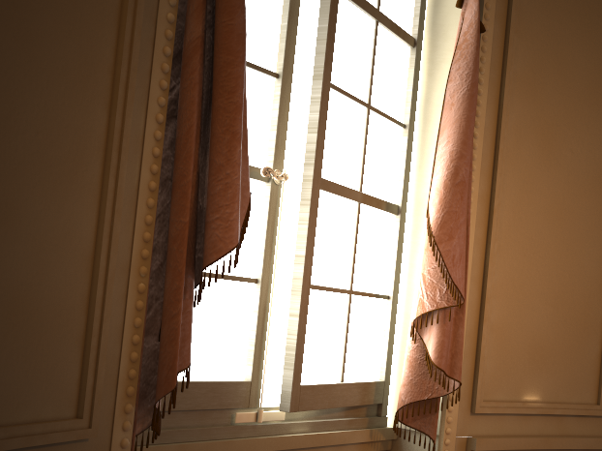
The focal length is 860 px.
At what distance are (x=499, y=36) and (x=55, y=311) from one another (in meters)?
2.00

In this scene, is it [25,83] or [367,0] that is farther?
[367,0]

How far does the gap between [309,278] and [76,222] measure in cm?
94

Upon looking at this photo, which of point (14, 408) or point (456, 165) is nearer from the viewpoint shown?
point (14, 408)

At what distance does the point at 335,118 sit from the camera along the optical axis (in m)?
2.75

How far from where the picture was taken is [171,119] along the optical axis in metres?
2.15

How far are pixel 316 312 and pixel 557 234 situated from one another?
1124 mm

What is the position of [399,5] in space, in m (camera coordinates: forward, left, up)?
(3.09, -0.35, 0.78)

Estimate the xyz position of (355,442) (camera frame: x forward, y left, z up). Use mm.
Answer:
(2914, -186, -748)

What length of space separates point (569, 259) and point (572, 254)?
3 cm

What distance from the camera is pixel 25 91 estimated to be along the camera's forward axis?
66.3 inches

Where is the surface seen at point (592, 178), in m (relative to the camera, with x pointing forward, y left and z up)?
(3.34, -1.16, 0.19)

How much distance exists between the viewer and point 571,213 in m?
3.28

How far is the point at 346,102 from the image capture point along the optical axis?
110 inches

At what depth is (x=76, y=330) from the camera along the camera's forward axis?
6.00 ft

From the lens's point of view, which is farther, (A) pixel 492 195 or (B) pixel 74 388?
(A) pixel 492 195

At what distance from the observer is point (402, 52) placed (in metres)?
3.12

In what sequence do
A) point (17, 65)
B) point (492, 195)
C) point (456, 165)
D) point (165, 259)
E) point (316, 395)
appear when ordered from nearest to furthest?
point (17, 65)
point (165, 259)
point (316, 395)
point (456, 165)
point (492, 195)

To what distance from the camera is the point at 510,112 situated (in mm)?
3135

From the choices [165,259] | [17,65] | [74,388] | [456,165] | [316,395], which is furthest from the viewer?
[456,165]

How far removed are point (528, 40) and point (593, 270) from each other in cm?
94

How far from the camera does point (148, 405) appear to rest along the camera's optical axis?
2.13m

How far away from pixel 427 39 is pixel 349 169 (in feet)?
2.40
